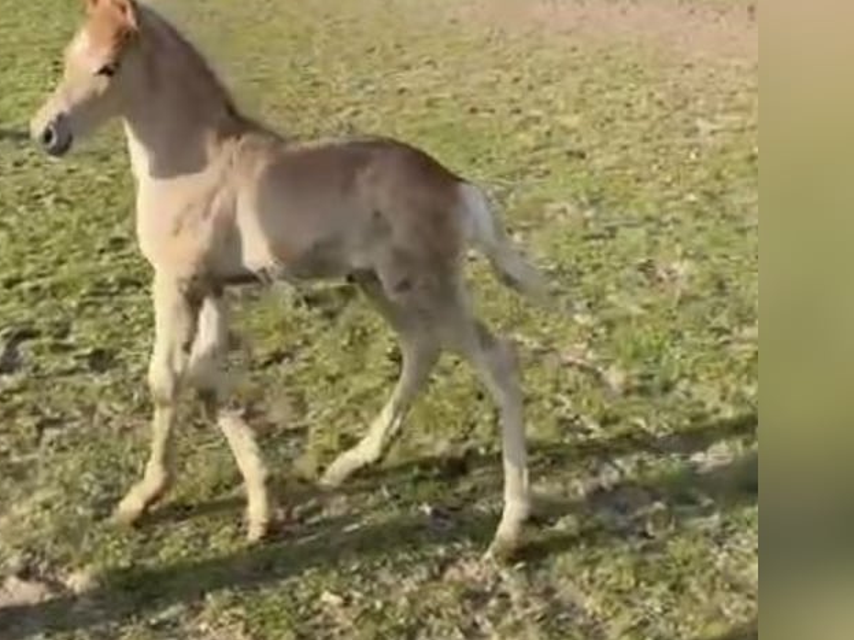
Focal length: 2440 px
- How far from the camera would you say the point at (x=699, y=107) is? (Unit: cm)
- 432.7 cm, roughly.
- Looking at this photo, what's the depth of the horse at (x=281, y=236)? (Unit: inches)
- I'd estimate 170.6 in.
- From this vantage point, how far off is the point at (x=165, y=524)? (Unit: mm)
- Approximately 4408 mm.
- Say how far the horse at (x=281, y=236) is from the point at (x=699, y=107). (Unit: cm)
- Close to 77.6 cm.
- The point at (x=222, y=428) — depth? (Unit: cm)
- The point at (x=222, y=428) sits about 442.9 cm away.
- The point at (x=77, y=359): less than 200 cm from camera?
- No
